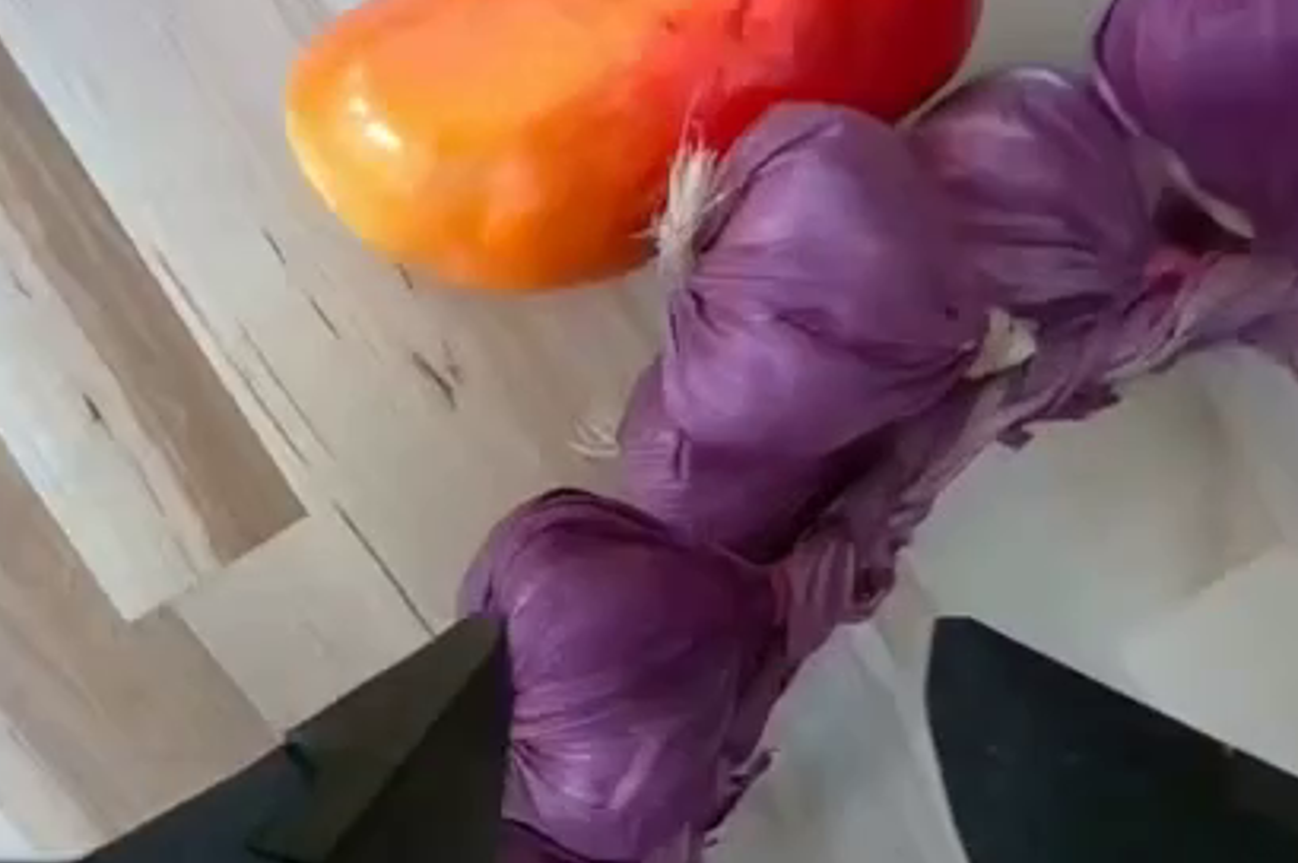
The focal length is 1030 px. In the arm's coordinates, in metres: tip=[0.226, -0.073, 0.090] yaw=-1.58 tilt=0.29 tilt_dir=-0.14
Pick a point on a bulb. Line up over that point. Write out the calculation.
Bulb: at (614, 671)
Going straight down, the gripper lands at: (715, 615)
Gap right in the image ≈ -0.013 m
Gap up in the image ≈ -0.006 m
Image right, in the arm's axes = (cos(yaw), sin(yaw)) = (cos(-1.58), sin(-1.58)) = (-0.009, -1.000)
Image up, in the arm's axes = (-sin(yaw), cos(yaw)) = (1.000, -0.009)
Move = gap right × image right + gap up × image up = -0.013 × (-0.009, -1.000) + (-0.006) × (1.000, -0.009) = (-0.006, 0.013) m
Goal = tip + move = (0.226, -0.073) + (-0.006, 0.013) = (0.220, -0.060) m
Length of the move = √((-0.006)² + 0.013²) = 0.014 m
Lined up before moving (within 0.02 m)? 0.014 < 0.02, so yes
